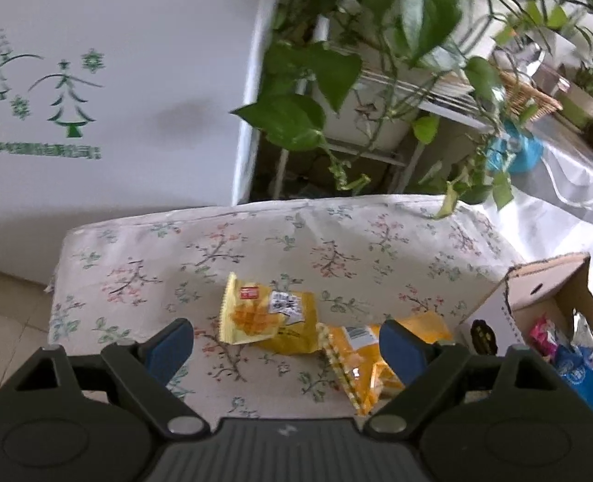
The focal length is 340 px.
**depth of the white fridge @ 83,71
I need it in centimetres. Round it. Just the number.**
25

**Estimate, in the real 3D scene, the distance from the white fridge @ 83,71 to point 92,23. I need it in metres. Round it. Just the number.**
0.05

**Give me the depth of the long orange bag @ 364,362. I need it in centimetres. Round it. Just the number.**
22

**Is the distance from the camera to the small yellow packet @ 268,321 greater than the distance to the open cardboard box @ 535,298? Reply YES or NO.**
NO

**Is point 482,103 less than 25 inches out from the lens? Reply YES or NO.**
YES

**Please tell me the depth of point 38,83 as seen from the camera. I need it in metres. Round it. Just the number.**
0.25

